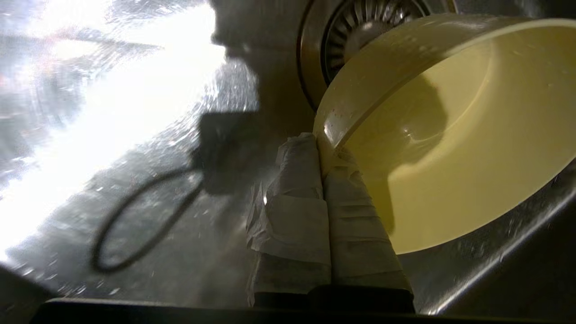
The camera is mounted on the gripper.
Prompt: Camera distance of the round strainer drain at (360, 27)? [centimeters]
Response: It's roughly 20.4 cm from the lens.

Prompt: the depth at the spot at pixel (306, 74)? [centimeters]
Response: The depth is 20.8 cm.

Prompt: What depth does the camera see the spot at pixel (357, 22) at? [centimeters]
Response: The depth is 20.0 cm.

Prompt: Order the spot at pixel (346, 21) and the spot at pixel (563, 287) by distance to the camera: which is closest?
Response: The spot at pixel (346, 21) is closer.

Prompt: Please compute the straight-line distance between the spot at pixel (306, 74) and the round strainer drain at (360, 27). [centimeters]
Response: Somewhere around 5.0 cm.

Prompt: What's the camera's distance to the spot at pixel (83, 178)? [centimeters]
Response: I'd estimate 21.0 cm.

Prompt: The spot at pixel (551, 305) and the spot at pixel (313, 19): which is further from the camera?
Response: Farther: the spot at pixel (551, 305)

